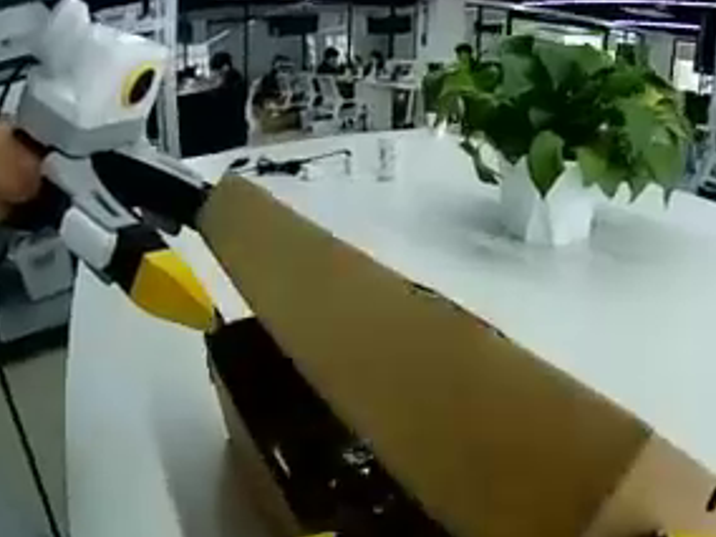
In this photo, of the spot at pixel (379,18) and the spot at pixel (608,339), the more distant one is the spot at pixel (379,18).
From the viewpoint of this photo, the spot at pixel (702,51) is 464 cm away.
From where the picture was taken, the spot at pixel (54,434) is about 161 cm away.
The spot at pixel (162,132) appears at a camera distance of 218 cm.
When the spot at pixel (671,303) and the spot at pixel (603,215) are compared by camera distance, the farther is the spot at pixel (603,215).
